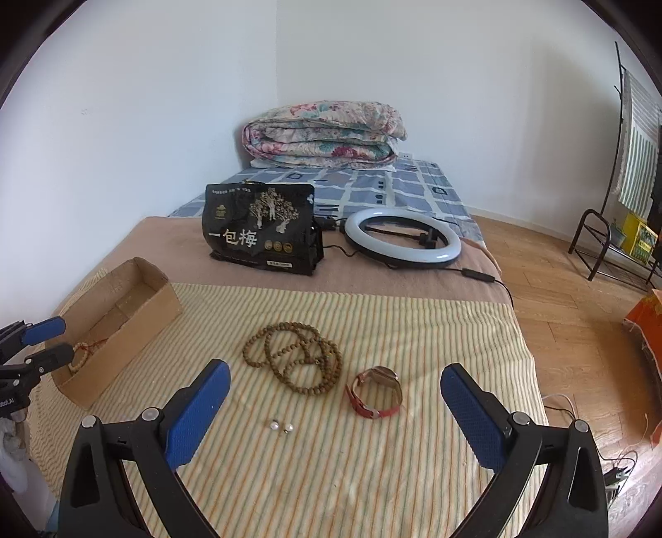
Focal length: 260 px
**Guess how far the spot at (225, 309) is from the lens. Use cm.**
36.8 centimeters

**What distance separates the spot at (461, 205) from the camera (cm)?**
77.1 centimeters

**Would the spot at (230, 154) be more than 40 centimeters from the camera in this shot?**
Yes

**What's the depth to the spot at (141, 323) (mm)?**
285 millimeters

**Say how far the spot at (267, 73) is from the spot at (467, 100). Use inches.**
46.5 inches

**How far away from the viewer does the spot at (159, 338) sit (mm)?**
316 millimeters

